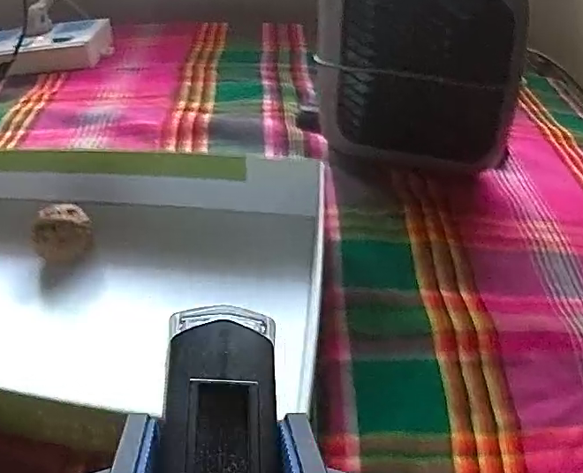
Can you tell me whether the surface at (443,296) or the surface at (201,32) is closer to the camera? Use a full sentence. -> The surface at (443,296) and the surface at (201,32) differ in depth, and the closer of them is the surface at (443,296).
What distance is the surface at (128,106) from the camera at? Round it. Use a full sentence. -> The camera depth at the surface at (128,106) is 38 centimetres.
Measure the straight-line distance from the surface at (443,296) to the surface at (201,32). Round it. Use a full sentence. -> Measured point to point, the surface at (443,296) and the surface at (201,32) are 39 centimetres apart.
